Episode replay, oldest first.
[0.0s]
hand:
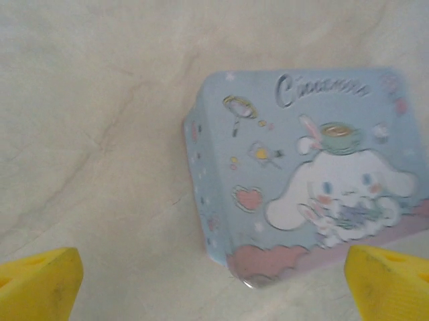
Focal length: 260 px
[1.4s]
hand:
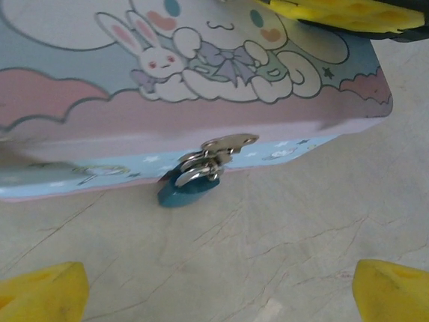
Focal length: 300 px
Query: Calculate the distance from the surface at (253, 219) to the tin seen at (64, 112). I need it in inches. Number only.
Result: 4.8
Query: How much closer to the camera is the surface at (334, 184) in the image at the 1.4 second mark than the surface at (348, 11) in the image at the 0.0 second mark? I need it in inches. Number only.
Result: 4.5
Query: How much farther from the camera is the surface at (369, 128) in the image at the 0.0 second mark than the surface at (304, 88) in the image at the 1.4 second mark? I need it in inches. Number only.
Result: 3.1
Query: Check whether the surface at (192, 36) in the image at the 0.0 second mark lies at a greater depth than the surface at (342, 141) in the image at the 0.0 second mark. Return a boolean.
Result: true
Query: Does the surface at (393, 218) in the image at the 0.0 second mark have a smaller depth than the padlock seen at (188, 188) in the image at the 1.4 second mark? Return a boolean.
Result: false
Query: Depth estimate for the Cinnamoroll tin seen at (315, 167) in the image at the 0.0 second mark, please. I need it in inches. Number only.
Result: 6.6
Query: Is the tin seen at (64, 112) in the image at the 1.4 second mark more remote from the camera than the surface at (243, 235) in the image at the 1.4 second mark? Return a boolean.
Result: false
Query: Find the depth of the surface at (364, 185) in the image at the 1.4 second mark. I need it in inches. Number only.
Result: 8.6
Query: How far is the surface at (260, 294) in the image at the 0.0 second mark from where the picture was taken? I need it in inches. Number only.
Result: 8.6
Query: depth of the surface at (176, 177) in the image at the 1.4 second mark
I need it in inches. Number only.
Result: 5.1
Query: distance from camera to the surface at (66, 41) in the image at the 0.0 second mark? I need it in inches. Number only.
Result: 8.2
